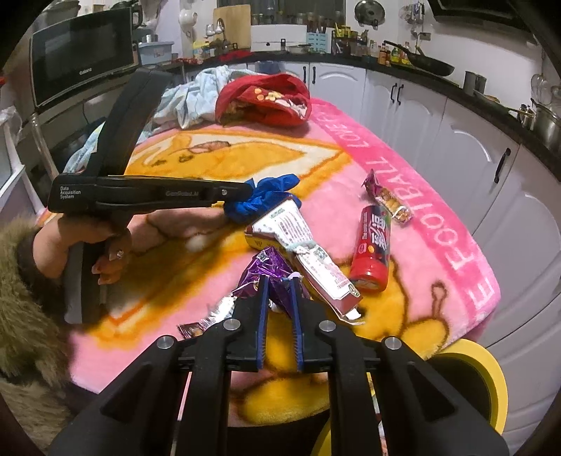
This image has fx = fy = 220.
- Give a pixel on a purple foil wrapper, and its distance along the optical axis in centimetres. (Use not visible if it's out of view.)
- x=266, y=266, 15.0 cm
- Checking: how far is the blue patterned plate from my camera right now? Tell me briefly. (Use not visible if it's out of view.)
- not visible
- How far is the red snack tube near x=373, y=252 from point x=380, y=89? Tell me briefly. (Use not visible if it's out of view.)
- Best guess: 137.4 cm.
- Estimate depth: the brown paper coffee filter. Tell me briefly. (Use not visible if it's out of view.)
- not visible
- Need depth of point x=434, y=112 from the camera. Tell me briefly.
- 64.3 cm.
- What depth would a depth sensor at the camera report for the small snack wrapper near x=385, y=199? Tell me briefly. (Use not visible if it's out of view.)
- It's 24.2 cm away.
